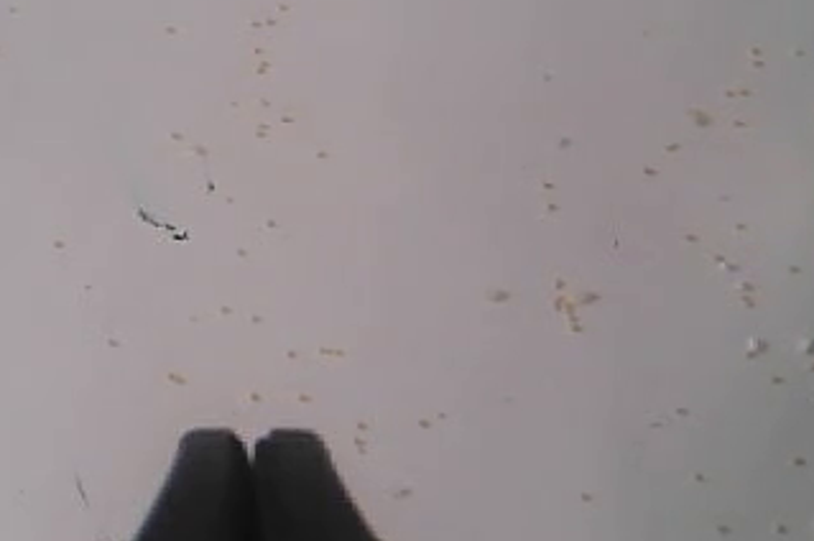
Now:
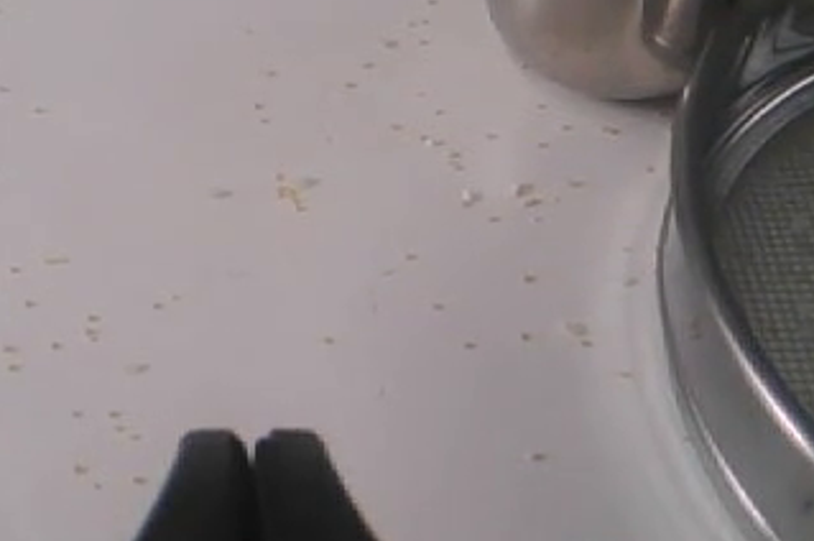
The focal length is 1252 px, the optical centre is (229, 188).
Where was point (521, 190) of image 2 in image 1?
[813, 346]
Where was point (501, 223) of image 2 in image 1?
[781, 384]
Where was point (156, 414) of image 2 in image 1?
out of view
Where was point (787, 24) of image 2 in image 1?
out of view
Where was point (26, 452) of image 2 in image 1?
out of view
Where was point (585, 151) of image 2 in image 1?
out of view
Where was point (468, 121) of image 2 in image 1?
[769, 243]
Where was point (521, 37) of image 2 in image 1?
out of view
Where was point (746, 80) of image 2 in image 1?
out of view
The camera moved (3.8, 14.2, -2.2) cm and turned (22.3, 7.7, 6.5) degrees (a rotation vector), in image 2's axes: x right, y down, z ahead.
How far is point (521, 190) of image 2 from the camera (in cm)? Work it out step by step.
Match in image 1: (813, 346)
Lens distortion: small
With the camera's turn undone = (813, 346) rotated by (-22.3, -7.7, -6.5) degrees = (719, 802)
Shift in y = 802 - 190 = 612 px
Pixels from centre = 802 - 188 = 614 px
Depth = (focal length * move down - pixels from centre * move ahead) / shift = (1252 * 14.2 - 614 * (-2.2)) / 612 = (17778.4 - (-1350.8)) / 612 = 19129.2 / 612 = 31.3 cm
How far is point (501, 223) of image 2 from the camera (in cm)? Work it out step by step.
Match in image 1: (781, 384)
Lens distortion: small
With the camera's turn undone = (781, 384) rotated by (-22.3, -7.7, -6.5) degrees = (698, 853)
Shift in y = 853 - 223 = 630 px
Pixels from centre = 853 - 188 = 665 px
Depth = (focal length * move down - pixels from centre * move ahead) / shift = (1252 * 14.2 - 665 * (-2.2)) / 630 = (17778.4 - (-1463)) / 630 = 19241.4 / 630 = 30.5 cm
